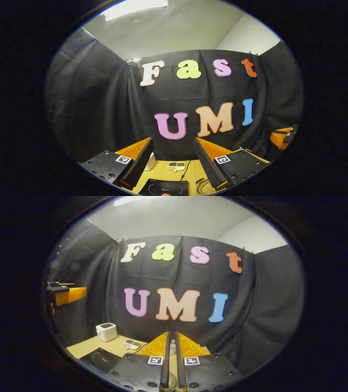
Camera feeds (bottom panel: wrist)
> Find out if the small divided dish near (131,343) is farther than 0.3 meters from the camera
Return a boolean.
true
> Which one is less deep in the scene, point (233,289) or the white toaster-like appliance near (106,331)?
white toaster-like appliance near (106,331)
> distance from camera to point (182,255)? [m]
0.767
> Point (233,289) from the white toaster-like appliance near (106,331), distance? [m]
1.280
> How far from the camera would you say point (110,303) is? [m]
0.823
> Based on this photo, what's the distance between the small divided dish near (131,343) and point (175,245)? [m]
1.193
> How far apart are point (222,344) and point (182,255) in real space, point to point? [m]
1.166
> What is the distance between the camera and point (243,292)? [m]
0.696
